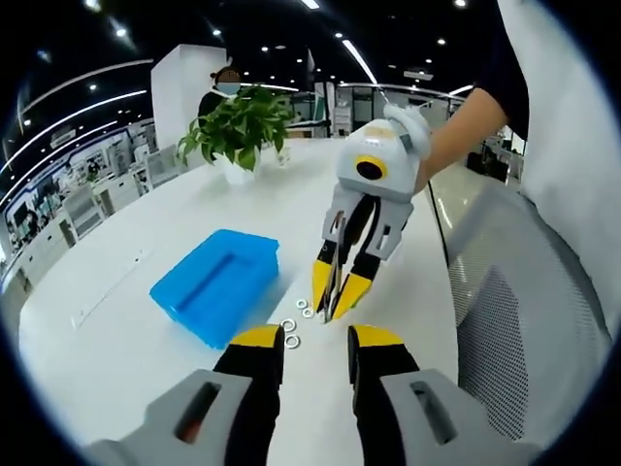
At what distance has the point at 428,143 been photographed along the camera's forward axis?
0.142 metres

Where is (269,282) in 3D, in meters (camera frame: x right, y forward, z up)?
(-0.065, 0.282, -0.069)

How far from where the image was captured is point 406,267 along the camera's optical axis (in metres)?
0.300

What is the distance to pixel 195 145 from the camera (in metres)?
0.516

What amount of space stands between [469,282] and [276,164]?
863 mm

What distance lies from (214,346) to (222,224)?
1.020 ft

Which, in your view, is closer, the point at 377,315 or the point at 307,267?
the point at 377,315

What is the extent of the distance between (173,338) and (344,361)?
0.217m

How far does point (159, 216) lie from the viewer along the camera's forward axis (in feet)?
1.659

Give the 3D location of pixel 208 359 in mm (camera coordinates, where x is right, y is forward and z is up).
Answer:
(-122, 179, -145)

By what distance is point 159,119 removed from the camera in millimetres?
2367

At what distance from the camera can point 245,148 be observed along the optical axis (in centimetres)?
55.9

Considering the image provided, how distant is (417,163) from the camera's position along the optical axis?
16.3 cm

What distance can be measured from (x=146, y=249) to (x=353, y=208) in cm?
46.7

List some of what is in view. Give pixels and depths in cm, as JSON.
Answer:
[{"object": "container", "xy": [219, 281], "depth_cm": 28.6}]

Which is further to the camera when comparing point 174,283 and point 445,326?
point 174,283

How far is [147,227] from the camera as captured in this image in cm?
45.2
